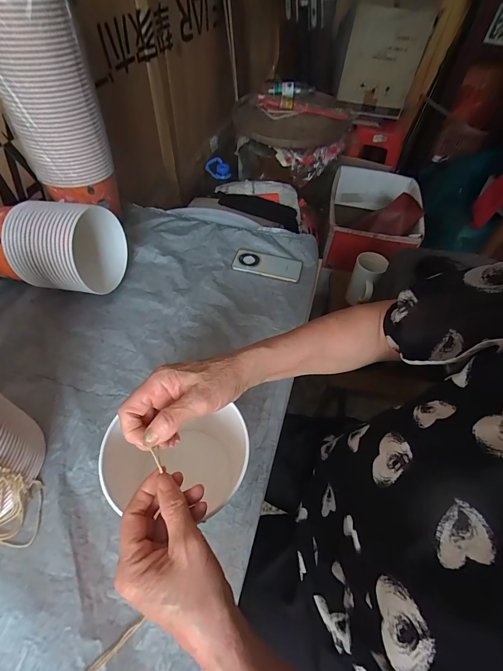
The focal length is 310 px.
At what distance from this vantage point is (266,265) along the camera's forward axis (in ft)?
2.434

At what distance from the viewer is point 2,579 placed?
0.370 meters

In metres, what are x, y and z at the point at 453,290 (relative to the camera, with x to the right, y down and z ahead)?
(0.196, -0.044, 0.304)

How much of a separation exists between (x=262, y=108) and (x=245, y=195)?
0.439 metres

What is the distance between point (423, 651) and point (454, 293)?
0.278m

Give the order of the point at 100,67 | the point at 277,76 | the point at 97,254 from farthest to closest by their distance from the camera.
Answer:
the point at 277,76 > the point at 100,67 > the point at 97,254

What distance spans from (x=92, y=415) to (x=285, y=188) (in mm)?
1074

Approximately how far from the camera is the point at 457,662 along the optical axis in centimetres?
18.5

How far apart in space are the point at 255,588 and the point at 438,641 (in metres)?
0.338

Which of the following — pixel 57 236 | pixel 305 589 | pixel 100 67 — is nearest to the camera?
pixel 305 589

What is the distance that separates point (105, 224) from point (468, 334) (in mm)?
616

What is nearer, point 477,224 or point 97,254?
point 97,254

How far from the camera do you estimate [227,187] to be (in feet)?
3.933

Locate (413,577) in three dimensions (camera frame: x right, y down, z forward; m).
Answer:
(0.117, 0.174, 0.226)

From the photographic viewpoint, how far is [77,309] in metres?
0.633

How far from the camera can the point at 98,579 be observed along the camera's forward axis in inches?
14.93

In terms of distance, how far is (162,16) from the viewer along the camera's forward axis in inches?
34.88

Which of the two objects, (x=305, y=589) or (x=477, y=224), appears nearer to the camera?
(x=305, y=589)

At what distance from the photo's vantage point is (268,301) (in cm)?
68.7

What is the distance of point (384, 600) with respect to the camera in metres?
0.235

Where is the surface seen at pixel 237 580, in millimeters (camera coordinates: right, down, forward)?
(-18, 304, 388)

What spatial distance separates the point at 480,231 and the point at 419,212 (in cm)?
46.9

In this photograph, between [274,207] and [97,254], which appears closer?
[97,254]
